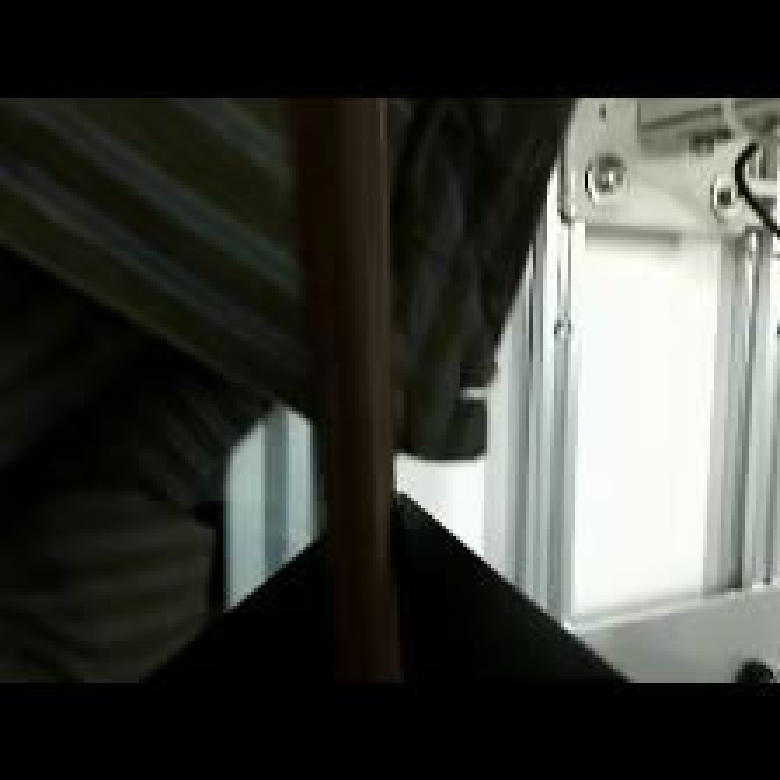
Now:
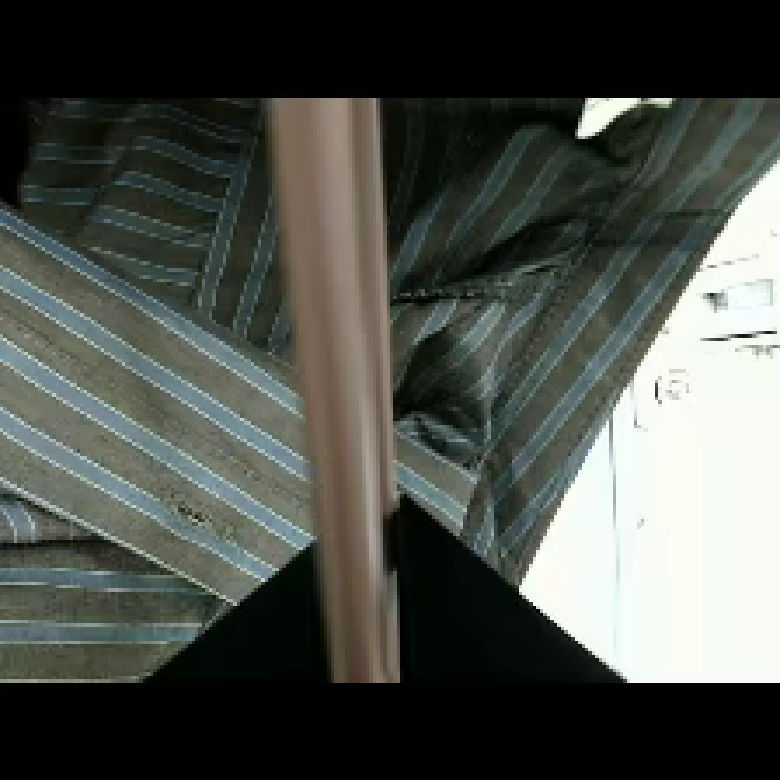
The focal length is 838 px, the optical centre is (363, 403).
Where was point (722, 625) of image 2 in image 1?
[631, 444]
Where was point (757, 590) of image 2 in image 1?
[670, 413]
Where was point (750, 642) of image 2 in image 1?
[657, 465]
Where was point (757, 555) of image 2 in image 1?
[673, 378]
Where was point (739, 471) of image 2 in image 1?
[666, 289]
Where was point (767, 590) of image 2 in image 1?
[680, 415]
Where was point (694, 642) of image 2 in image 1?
[602, 459]
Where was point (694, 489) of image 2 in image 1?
[618, 301]
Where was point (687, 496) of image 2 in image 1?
[610, 307]
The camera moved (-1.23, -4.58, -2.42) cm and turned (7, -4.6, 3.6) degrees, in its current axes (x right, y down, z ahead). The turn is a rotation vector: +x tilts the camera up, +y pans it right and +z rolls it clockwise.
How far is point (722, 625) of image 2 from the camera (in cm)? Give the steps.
In image 1: (631, 444)
Lens distortion: small
Corrected for the turn = (631, 444) rotated by (-7, 4.6, -3.6) degrees = (717, 531)
Shift in y = 531 − 625 = -94 px
Pixels from centre = 531 − 403 = 128 px
Depth = (focal length × move down − pixels from centre × move ahead) / shift = (838 × (-4.58) − 128 × (-2.42)) / (-94) = (-3838.04 − (-309.76)) / (-94) = -3528.28 / (-94) = 37.5 cm
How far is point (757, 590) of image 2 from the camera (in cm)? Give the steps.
In image 1: (670, 413)
Lens distortion: small
Corrected for the turn = (670, 413) rotated by (-7, 4.6, -3.6) degrees = (755, 496)
Shift in y = 496 − 590 = -94 px
Pixels from centre = 496 − 403 = 93 px
Depth = (focal length × move down − pixels from centre × move ahead) / shift = (838 × (-4.58) − 93 × (-2.42)) / (-94) = (-3838.04 − (-225.06)) / (-94) = -3612.98 / (-94) = 38.4 cm
